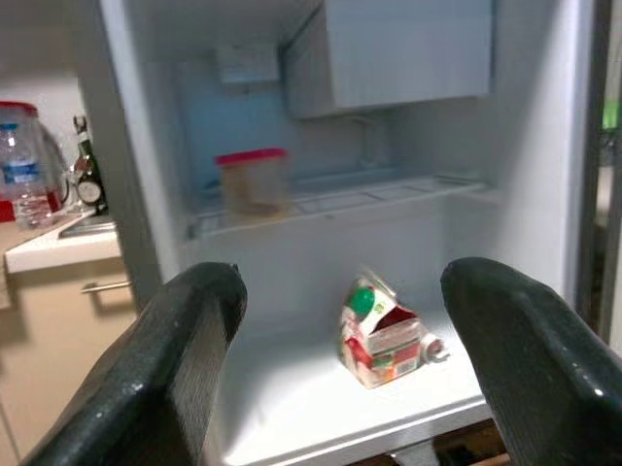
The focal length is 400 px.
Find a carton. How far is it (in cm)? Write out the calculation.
Location: (380, 334)
Endpoints: (343, 302), (411, 372)
Apparent size = √((411 - 343)² + (372 - 302)²) = 98 px
Physical size ≈ 11.0 cm
Distance = focal length × physical size / apparent size = 400 × 11.0 / 98 = 44.9 cm
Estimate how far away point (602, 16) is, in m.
0.334
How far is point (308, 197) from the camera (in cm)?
53.3
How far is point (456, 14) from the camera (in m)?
0.403
